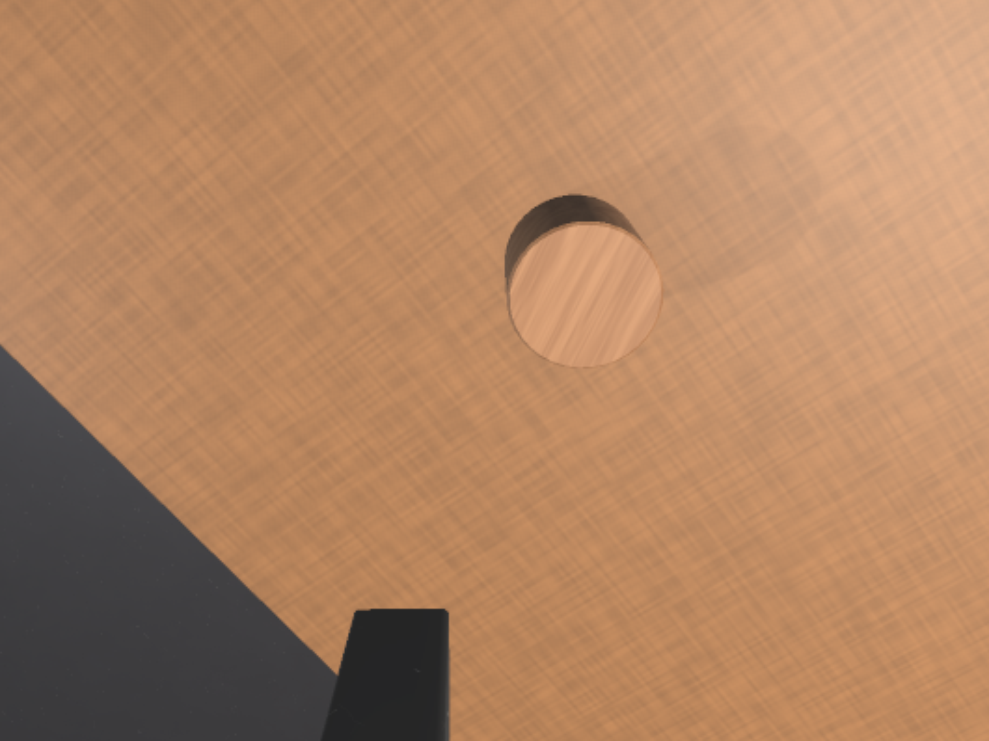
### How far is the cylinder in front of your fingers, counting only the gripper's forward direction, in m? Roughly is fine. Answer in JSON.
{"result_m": 0.17}

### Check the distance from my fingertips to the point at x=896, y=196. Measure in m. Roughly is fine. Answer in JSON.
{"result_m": 0.24}

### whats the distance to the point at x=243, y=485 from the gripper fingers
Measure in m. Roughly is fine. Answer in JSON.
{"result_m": 0.27}

